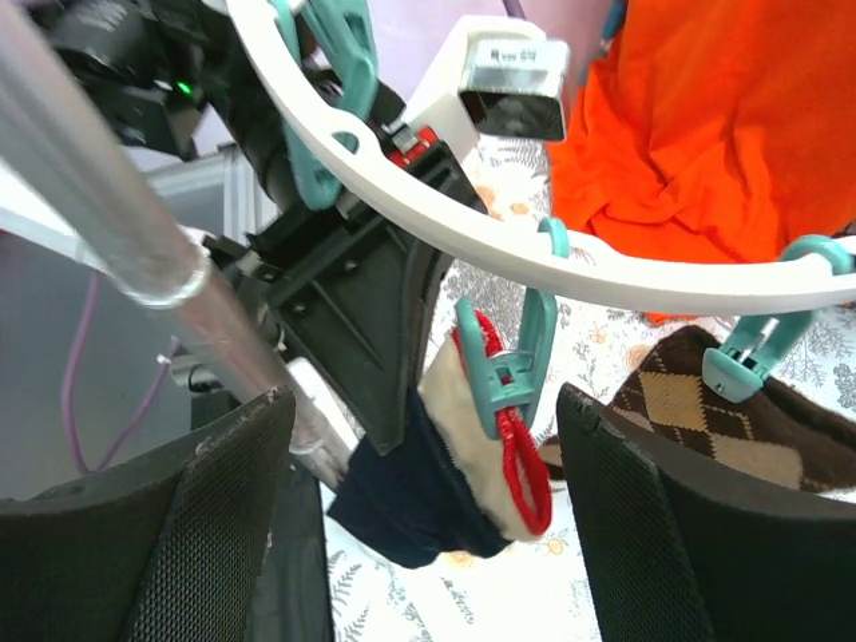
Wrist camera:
Operator: What's the approach-axis offset to the teal clip @ x=522, y=367 from the fingertips? Use a full sentence.
Robot: The forward offset of the teal clip @ x=522, y=367 from the gripper's fingertips along the gripper's axis is 0.9 centimeters.
Operator: The gripper needs to line up with the teal clip @ x=522, y=367; what side-to-side move does that take? Use a full sentence.
Robot: Laterally, the teal clip @ x=522, y=367 lies away from the gripper tips by 2.9 centimeters right.
